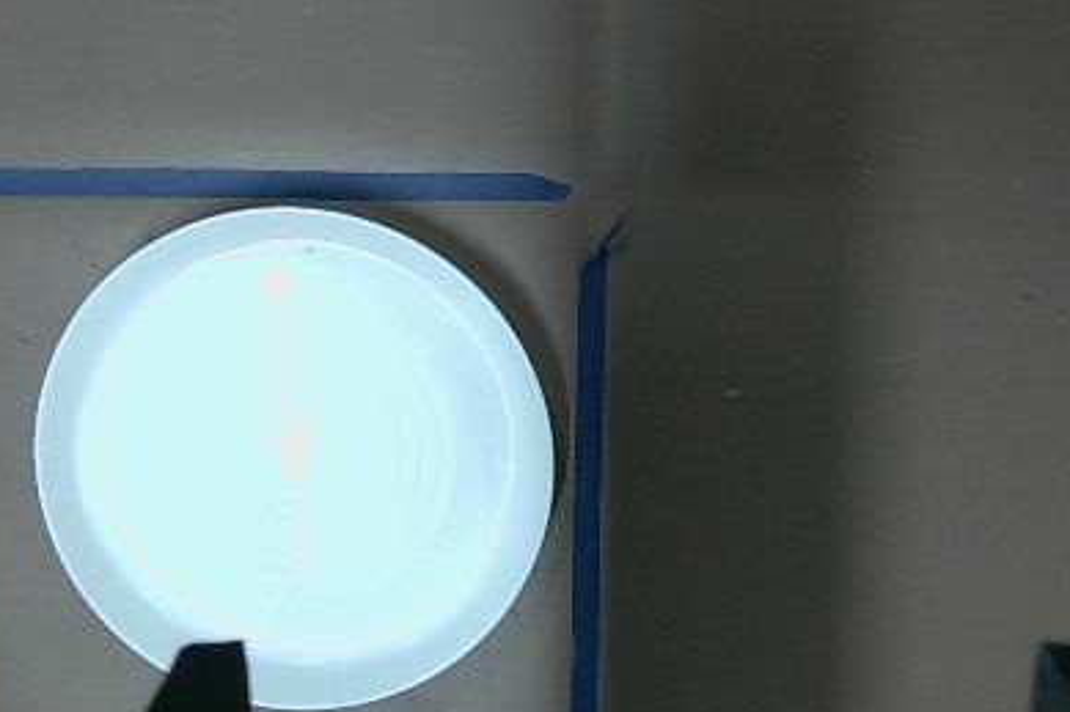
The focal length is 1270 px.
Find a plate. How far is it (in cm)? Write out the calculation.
Pixel: (298, 452)
Edges: (37, 459), (554, 459)
Size in pixels = 554 - 37 = 517 px
True size ≈ 18.4 cm
Distance = focal length × true size / size in pixels = 1270 × 18.4 / 517 = 45.2 cm
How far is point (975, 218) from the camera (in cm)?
44.1
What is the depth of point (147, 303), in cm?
44.9
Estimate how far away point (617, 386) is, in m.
0.46
